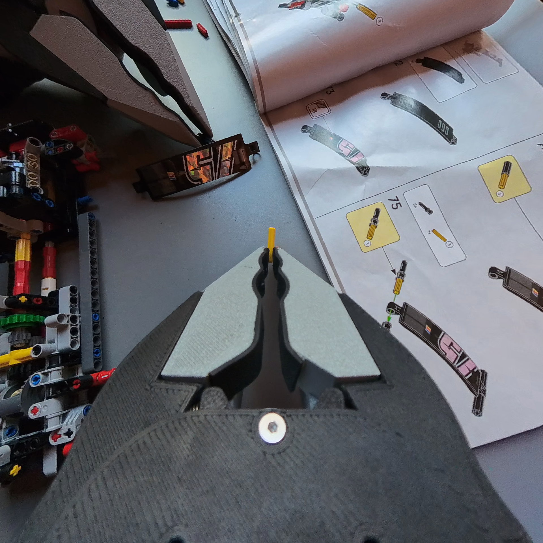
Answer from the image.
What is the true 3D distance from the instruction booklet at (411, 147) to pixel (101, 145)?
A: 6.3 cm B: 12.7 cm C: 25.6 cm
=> C
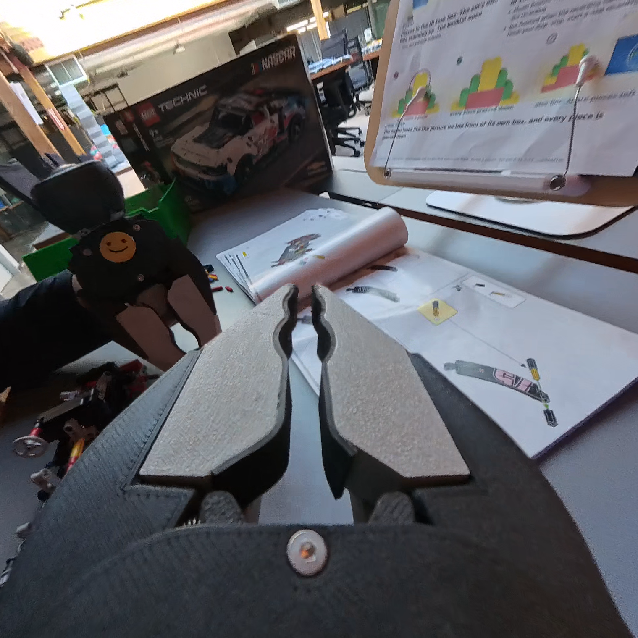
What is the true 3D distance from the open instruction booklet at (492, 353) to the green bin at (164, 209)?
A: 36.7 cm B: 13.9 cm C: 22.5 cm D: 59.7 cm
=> D
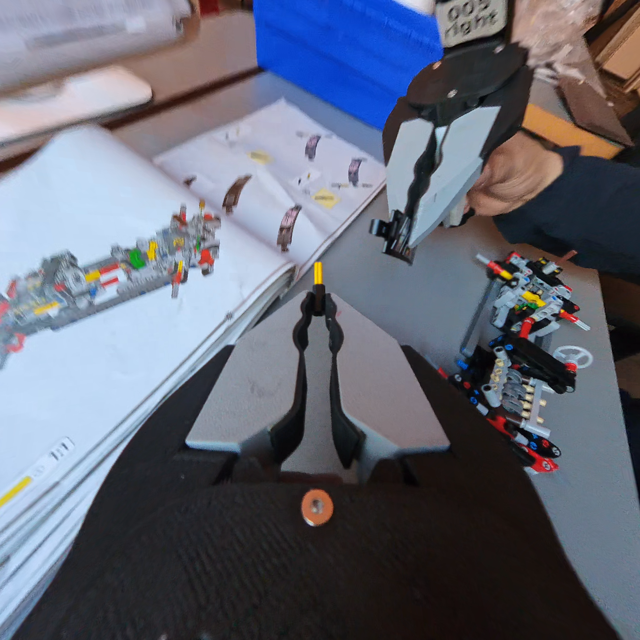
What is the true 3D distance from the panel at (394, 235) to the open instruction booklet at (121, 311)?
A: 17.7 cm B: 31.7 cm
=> A
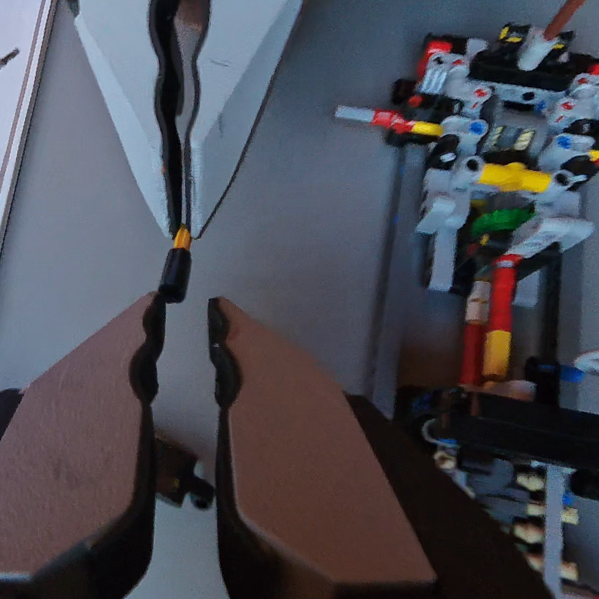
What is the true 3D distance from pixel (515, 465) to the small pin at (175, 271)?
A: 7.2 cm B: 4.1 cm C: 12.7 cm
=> C
